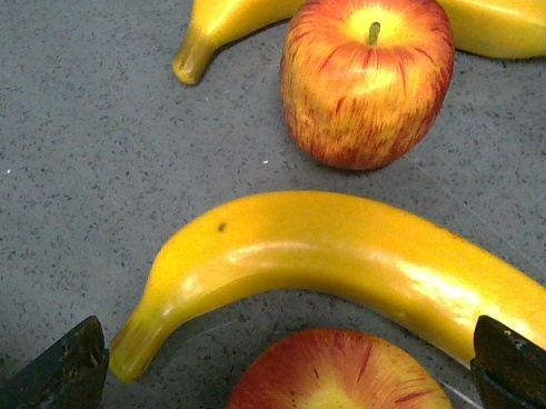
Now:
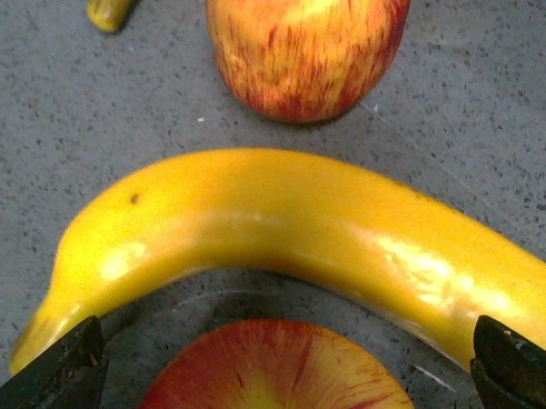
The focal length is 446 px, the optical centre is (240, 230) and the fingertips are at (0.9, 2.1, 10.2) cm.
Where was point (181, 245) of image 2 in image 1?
[258, 267]
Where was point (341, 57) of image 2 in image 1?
[394, 122]
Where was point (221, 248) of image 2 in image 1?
[290, 272]
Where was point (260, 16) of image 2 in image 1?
[332, 88]
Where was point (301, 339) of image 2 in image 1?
[363, 344]
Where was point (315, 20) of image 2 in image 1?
[376, 94]
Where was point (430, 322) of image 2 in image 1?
[462, 341]
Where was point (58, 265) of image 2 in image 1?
[153, 278]
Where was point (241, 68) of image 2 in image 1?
[309, 125]
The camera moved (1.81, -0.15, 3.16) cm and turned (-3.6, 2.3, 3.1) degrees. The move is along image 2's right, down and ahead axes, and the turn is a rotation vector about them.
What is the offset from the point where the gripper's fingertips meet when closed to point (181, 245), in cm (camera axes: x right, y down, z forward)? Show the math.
In image 1: (258, 267)
Lens distortion: small
Corrected for the turn = (258, 267) rotated by (3.6, -2.3, -3.1) degrees = (241, 238)
Shift in x = 241 - 181 = 60 px
Pixels from centre = 241 - 240 = 1 px
Depth = (focal length * move right - pixels from centre * move ahead) / shift = (446 * 1.81 - 1 * 3.16) / 60 = (807.26 - 3.16) / 60 = 804.1 / 60 = 13.4 cm
Right of the camera = (x - centre x) * depth / focal length = (181 - 240) * 13.4 / 446 = -1.8 cm
Down from the camera = (y - centre y) * depth / focal length = (245 - 230) * 13.4 / 446 = 0.5 cm
From the fingertips = (right, down, depth) - fingertips = (-1.8, 0.5, 13.4) - (0.9, 2.1, 10.2) = (-2.7, -1.6, 3.2) cm
Would closing now pinch that exact spot? no
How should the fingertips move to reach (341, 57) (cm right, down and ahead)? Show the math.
In image 1: (394, 122)
Lens distortion: small
Corrected for the turn = (394, 122) rotated by (3.6, -2.3, -3.1) degrees = (370, 86)
Shift in x = 370 - 341 = 29 px
Pixels from centre = 370 - 240 = 130 px
Depth = (focal length * move right - pixels from centre * move ahead) / shift = (446 * 1.81 - 130 * 3.16) / 29 = (807.26 - 410.8) / 29 = 396.46 / 29 = 13.7 cm
Right of the camera = (x - centre x) * depth / focal length = (341 - 240) * 13.7 / 446 = 3.1 cm
Down from the camera = (y - centre y) * depth / focal length = (57 - 230) * 13.7 / 446 = -5.3 cm
From the fingertips = (right, down, depth) - fingertips = (3.1, -5.3, 13.7) - (0.9, 2.1, 10.2) = (2.2, -7.4, 3.5) cm
Would closing now pinch that exact spot? no
